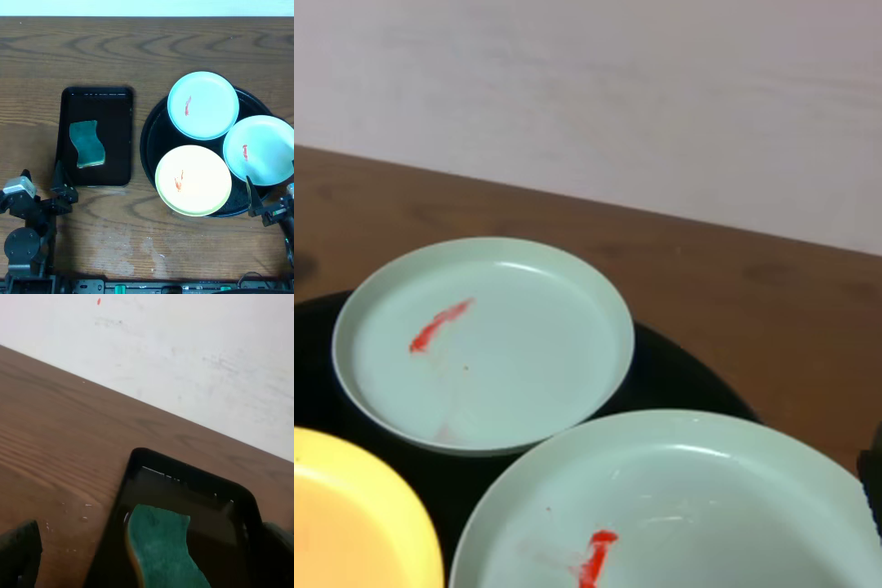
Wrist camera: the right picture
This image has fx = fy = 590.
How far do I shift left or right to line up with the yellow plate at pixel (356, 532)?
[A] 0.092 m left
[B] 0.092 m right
A
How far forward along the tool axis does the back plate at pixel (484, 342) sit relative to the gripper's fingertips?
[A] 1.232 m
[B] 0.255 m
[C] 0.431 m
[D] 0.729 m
B
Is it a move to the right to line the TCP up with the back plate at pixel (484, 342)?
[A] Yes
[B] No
B
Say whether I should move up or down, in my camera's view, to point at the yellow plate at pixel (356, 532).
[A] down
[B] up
A
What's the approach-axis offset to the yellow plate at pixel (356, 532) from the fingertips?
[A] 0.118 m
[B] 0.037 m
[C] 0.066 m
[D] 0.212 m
A
